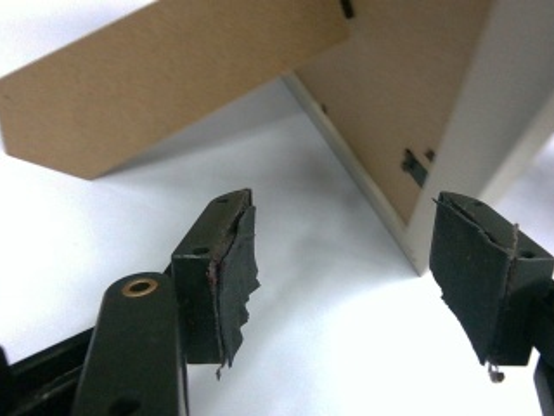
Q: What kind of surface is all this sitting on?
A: It is on a plain, bright white surface.
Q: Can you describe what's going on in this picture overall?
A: Two dark gripper fingers with worn, ragged pads are open in front of what looks like the back of a picture frame. The frame has a pale edge, a brown backing board and a brown flap sticking out like a stand. Everything is seen against a plain, bright white surface.
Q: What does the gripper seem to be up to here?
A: It seems to be reaching, with its fingers open, to grasp the edge of what looks like a picture frame.
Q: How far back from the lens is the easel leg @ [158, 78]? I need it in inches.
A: ~7.0 inches
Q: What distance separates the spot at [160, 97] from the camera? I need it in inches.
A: ~7.2 inches
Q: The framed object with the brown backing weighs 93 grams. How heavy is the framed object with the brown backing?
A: It weighs 93 grams.
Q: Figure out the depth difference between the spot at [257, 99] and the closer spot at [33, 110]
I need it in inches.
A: ~3.4 inches
